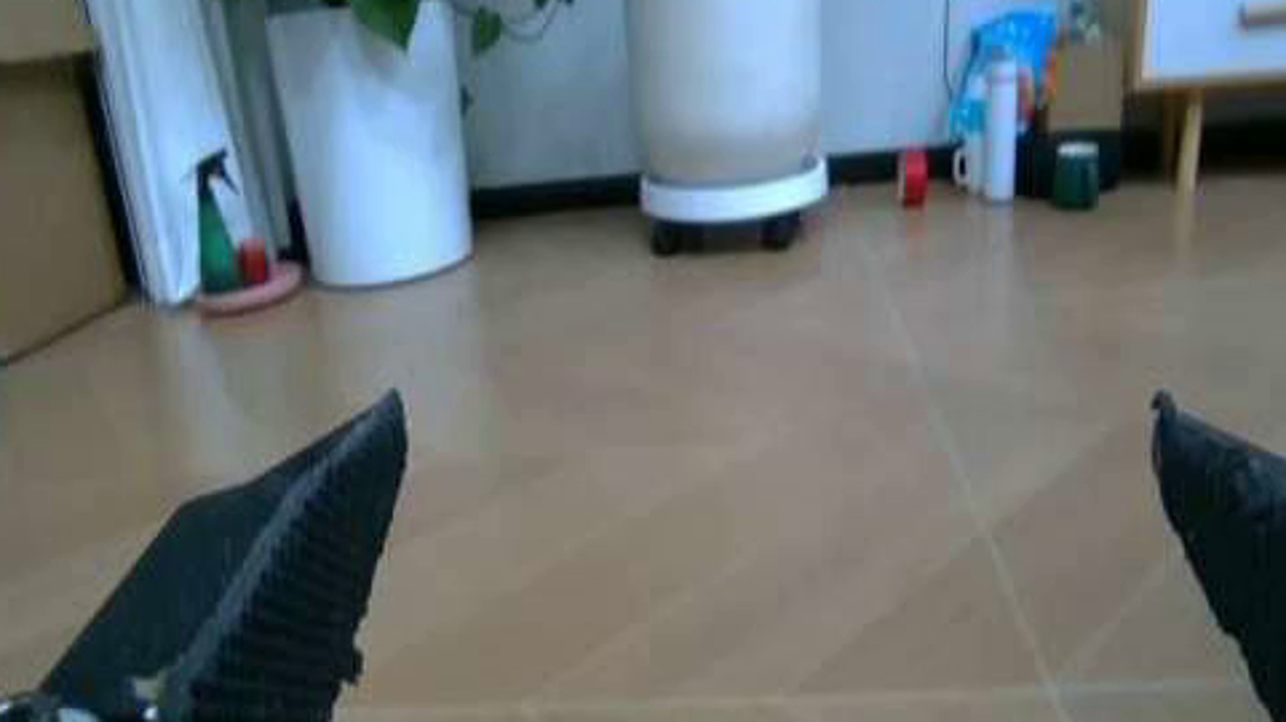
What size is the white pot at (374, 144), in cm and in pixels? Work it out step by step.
Physical size ≈ 34.5 cm
Opposite edges: (288, 151), (461, 137)
Apparent size = √((461 - 288)² + (151 - 137)²) = 174 px
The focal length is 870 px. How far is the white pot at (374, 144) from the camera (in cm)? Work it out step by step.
Depth = focal length × physical size / apparent size = 870 × 34.5 / 174 = 172.5 cm
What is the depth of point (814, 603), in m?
0.766
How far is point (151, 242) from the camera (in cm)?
178.6
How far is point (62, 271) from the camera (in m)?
1.708
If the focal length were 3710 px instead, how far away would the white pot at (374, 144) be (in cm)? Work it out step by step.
Depth = focal length × physical size / apparent size = 3710 × 34.5 / 174 = 735.6 cm
